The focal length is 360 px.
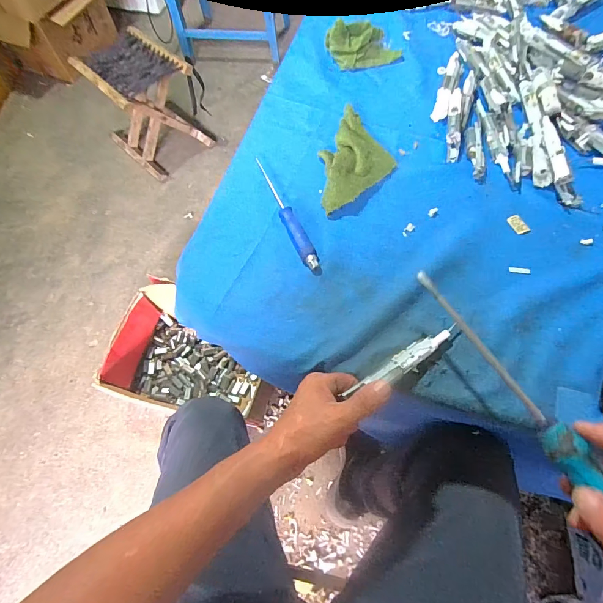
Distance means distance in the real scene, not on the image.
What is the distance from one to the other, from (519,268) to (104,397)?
1.037 m

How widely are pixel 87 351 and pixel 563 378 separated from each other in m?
1.128

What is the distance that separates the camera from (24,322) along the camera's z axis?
1.119 meters

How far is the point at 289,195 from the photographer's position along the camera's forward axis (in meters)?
0.474

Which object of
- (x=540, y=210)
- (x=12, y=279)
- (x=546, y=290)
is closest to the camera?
(x=546, y=290)

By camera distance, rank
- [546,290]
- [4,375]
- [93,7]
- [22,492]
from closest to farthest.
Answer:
[546,290]
[22,492]
[4,375]
[93,7]

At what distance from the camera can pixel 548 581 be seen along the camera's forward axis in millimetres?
751

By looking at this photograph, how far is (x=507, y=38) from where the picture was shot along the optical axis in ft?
1.866

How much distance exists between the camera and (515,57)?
0.538 metres

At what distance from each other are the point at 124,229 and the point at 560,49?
1.224 meters

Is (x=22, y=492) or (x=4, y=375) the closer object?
(x=22, y=492)

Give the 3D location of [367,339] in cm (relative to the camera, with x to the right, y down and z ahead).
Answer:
(7.1, 4.1, 38.5)

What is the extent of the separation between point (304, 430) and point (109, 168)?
143.3cm

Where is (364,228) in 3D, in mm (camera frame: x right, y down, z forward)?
(78, -91, 447)

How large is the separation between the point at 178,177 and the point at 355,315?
3.891 feet

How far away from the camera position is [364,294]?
16.10 inches

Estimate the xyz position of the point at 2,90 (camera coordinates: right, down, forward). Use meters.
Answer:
(-1.288, -0.909, 1.545)

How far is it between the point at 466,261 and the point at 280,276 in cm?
22.1

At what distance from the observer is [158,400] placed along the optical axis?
3.208 feet

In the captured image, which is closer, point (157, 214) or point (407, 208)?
point (407, 208)

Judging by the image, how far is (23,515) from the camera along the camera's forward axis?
0.876 meters

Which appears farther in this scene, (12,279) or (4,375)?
(12,279)

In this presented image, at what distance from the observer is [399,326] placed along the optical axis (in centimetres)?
39.0
